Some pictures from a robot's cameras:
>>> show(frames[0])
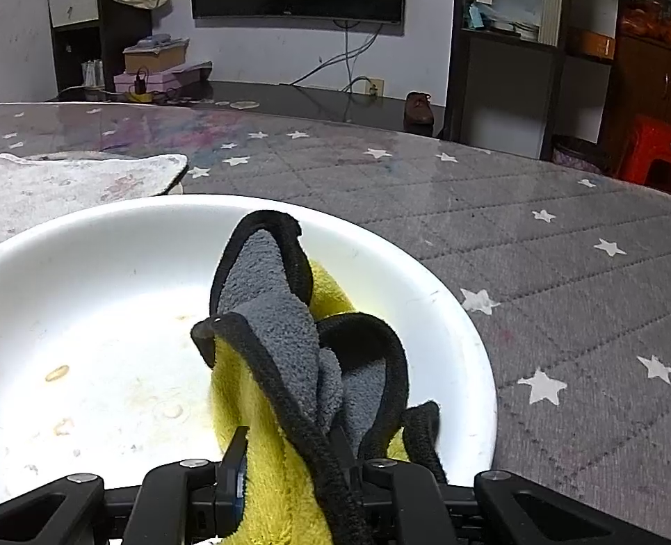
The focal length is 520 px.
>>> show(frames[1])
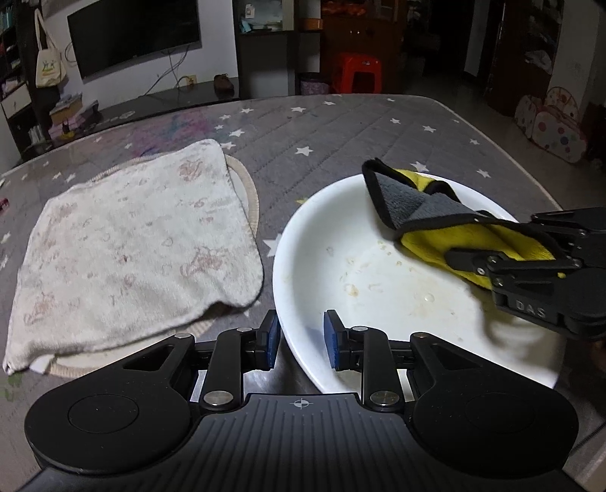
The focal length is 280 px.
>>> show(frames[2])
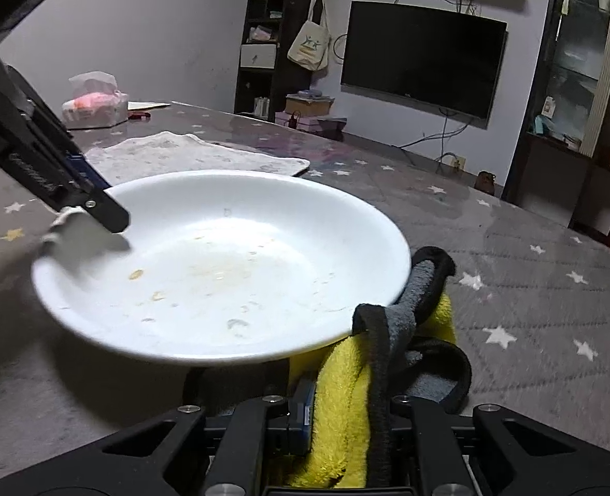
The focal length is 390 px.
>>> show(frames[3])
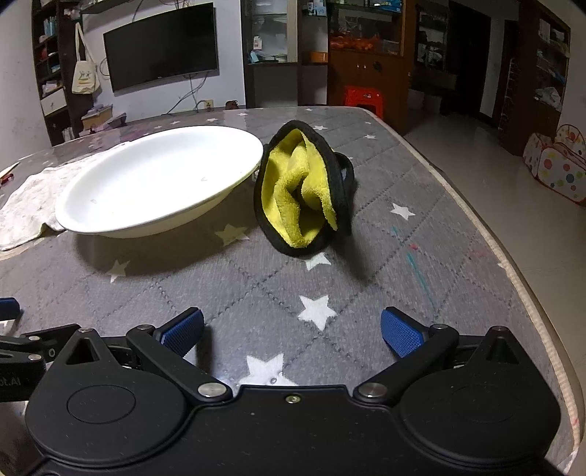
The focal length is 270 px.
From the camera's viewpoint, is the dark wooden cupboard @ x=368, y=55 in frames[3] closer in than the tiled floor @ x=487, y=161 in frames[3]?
Yes.

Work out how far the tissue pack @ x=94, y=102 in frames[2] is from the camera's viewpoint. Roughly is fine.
Roughly 632mm from the viewpoint.

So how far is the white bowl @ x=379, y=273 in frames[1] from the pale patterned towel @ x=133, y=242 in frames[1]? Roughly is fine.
About 232mm.

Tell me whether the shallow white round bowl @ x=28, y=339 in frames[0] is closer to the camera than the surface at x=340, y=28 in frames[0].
Yes.

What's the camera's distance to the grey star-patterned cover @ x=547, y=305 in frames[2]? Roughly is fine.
It's roughly 271mm from the lens.

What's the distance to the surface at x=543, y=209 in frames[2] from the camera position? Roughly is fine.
It's 1877mm away.

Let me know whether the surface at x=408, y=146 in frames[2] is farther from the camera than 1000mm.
Yes.

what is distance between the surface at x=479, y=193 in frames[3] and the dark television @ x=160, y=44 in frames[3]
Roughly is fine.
It's about 2836mm.

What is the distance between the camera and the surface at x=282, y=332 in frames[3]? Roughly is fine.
Somewhere near 153mm.

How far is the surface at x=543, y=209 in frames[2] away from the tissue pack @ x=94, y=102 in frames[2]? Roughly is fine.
approx 2140mm

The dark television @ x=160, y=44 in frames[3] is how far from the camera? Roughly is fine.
Close to 1652mm.

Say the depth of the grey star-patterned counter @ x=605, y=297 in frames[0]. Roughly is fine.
292mm, roughly.

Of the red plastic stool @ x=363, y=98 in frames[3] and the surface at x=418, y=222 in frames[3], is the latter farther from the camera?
No.

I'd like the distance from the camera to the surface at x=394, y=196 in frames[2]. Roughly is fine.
It's roughly 445mm from the lens.

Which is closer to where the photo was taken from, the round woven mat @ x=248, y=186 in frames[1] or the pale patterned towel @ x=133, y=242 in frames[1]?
That's the pale patterned towel.

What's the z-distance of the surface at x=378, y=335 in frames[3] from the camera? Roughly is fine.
Depth: 149mm.

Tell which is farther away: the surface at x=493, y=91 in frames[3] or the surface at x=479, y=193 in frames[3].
My answer is the surface at x=493, y=91 in frames[3].

